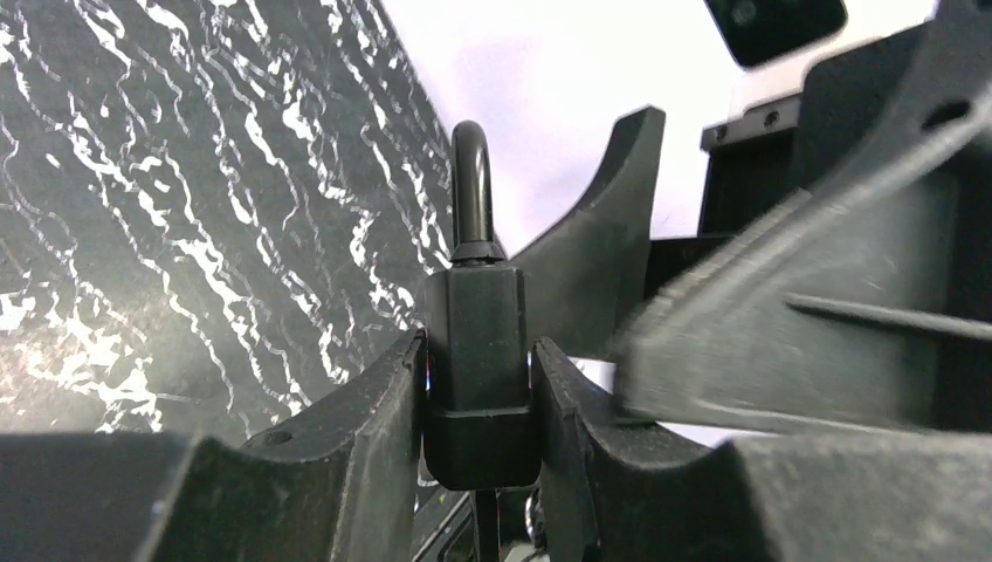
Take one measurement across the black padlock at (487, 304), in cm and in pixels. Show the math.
Real size ≈ 2.1 cm
Edge pixels: (430, 308), (525, 303)
Size in the image = sqrt((525 - 430)^2 + (308 - 303)^2) = 95 px
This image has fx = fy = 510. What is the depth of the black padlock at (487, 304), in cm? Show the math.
Distance from the camera = focal length * real size / size in the image = 510 * 2.1 / 95 = 11.3 cm
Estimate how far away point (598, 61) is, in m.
0.61
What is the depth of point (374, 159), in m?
0.60
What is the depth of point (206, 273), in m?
0.42
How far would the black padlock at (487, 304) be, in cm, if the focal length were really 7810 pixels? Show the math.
Distance from the camera = focal length * real size / size in the image = 7810 * 2.1 / 95 = 172.6 cm
